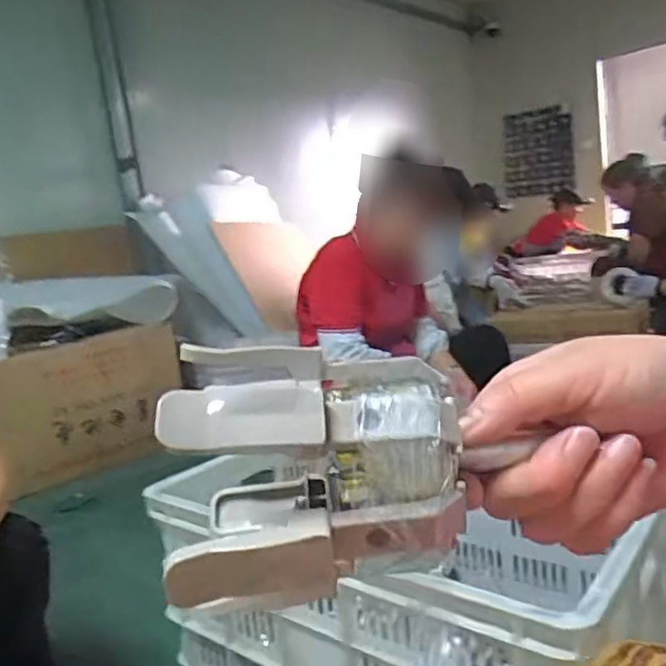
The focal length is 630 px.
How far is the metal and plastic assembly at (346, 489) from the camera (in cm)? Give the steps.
Edges: (153, 431), (542, 434)
Real size ≈ 13.0 cm
Apparent size = √((542 - 153)² + (434 - 431)²) = 389 px
Distance = focal length · real size / apparent size = 630 · 13.0 / 389 = 21.1 cm
